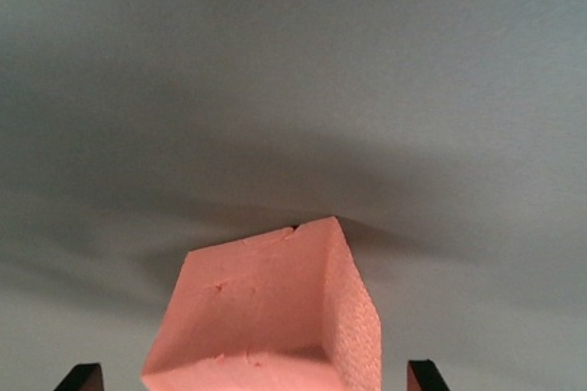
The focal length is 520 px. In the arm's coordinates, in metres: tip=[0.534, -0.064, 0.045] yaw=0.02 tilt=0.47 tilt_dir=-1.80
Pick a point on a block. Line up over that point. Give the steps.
Block: pixel (268, 363)
Spot straight below the gripper: (256, 371)
Gap right in the image: about 0.006 m
Gap up in the image: about 0.018 m
Image right, in the arm's axes = (cos(yaw), sin(yaw)) = (cos(0.02), sin(0.02)) = (1.000, 0.020)
Image up, in the arm's axes = (-sin(yaw), cos(yaw)) = (-0.020, 1.000)
Move = gap right * image right + gap up * image up = 0.006 * (1.000, 0.020) + 0.018 * (-0.020, 1.000) = (0.006, 0.018) m
New position = tip + move = (0.534, -0.064) + (0.006, 0.018) = (0.540, -0.046) m
Distance to move = sqrt(0.006^2 + 0.018^2) = 0.019 m
Already lined up (within 0.02 m)? 0.019 < 0.02, so yes
